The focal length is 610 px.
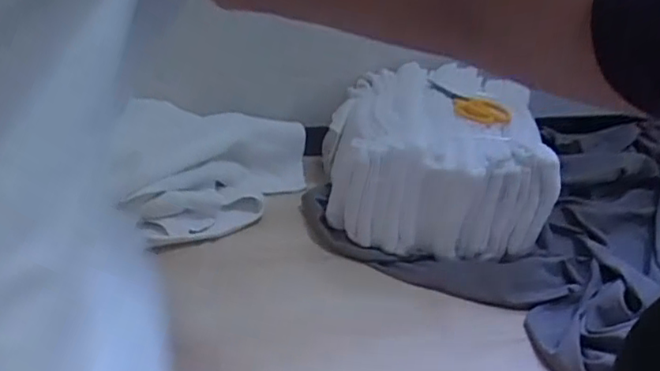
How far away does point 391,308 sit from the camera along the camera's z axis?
0.870 metres

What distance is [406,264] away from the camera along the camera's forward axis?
36.75 inches

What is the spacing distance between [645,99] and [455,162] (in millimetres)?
568

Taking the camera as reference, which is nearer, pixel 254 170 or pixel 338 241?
pixel 338 241

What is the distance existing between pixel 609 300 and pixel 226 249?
55.8 cm

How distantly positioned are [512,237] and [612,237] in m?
0.217

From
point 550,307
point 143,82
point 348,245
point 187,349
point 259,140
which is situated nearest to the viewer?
point 187,349

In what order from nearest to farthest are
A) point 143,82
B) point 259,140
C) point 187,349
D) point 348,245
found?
point 187,349
point 348,245
point 259,140
point 143,82

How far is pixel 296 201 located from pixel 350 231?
18.0cm

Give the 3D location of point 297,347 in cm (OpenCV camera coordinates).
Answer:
(-4.2, 20.8, 79.0)

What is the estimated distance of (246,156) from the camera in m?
1.082

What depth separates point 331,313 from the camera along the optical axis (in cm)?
85.1

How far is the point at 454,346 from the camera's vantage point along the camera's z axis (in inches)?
31.92

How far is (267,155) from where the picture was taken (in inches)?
43.60

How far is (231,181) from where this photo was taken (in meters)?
1.091

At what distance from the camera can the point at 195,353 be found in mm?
733

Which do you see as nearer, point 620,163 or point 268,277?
point 268,277

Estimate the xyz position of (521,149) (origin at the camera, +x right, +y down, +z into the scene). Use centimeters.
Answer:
(26.1, -4.9, 83.9)

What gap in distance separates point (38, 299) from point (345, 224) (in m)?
0.556

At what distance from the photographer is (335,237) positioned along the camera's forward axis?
97.2 cm

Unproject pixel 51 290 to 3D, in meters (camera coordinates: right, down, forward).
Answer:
(-0.212, 0.080, 0.468)

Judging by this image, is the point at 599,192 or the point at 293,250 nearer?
the point at 293,250

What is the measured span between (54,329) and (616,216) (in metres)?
0.904
